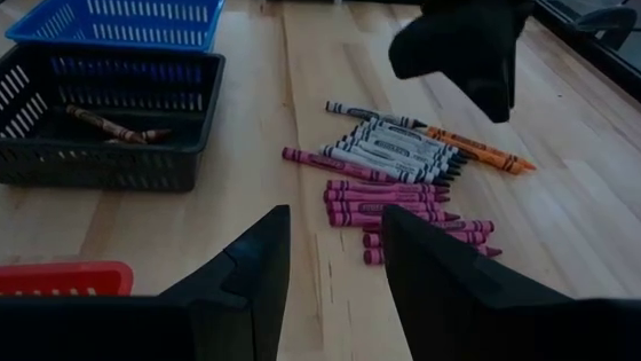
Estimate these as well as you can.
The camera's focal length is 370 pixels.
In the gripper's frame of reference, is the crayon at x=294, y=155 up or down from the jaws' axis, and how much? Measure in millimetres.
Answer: down by 44 millimeters
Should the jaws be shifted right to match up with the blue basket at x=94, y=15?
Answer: no
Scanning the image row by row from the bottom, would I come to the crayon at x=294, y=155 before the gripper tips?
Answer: no
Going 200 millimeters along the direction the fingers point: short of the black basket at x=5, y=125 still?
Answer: no
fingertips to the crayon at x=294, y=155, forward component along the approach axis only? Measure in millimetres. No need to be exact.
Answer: about 172 millimeters
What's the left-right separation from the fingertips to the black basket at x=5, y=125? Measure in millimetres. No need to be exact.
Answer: left by 212 millimeters
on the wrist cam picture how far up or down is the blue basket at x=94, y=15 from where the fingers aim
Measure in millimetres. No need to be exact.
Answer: up by 58 millimeters
